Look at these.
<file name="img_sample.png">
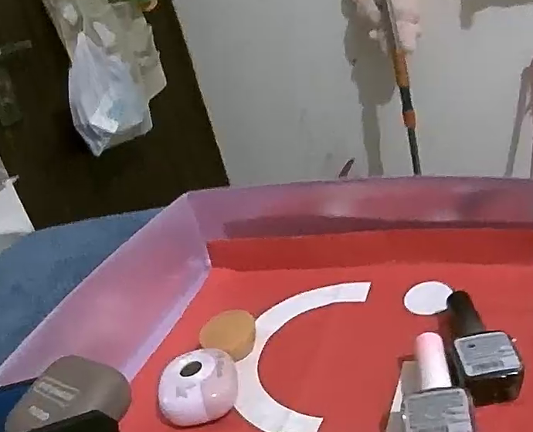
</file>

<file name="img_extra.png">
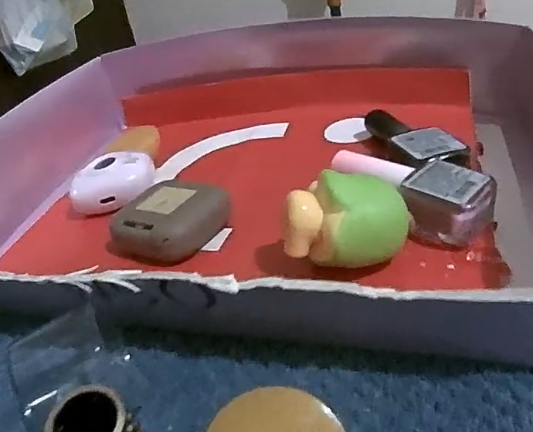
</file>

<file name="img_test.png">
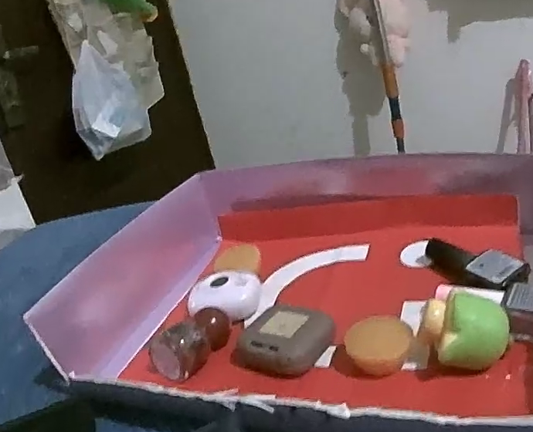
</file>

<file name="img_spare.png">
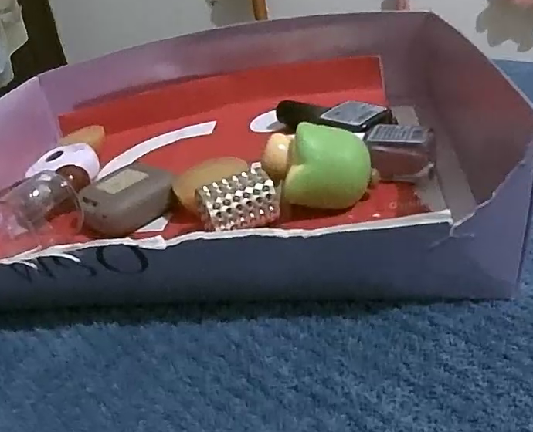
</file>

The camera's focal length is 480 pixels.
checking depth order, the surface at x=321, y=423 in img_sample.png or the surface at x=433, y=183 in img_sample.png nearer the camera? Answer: The surface at x=321, y=423 in img_sample.png is closer.
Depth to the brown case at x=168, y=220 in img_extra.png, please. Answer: The depth is 0.202 meters.
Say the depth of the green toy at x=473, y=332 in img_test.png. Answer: The camera is 0.208 meters from the green toy at x=473, y=332 in img_test.png.
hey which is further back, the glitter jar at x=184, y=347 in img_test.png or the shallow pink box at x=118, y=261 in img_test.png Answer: The shallow pink box is further.
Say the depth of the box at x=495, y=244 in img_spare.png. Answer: Looks like 0.137 meters.
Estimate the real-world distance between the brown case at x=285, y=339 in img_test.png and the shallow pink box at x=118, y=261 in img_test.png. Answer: Around 0.149 meters, point to point.
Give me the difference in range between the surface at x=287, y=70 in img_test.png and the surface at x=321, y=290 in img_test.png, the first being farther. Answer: Just about 1.143 meters.
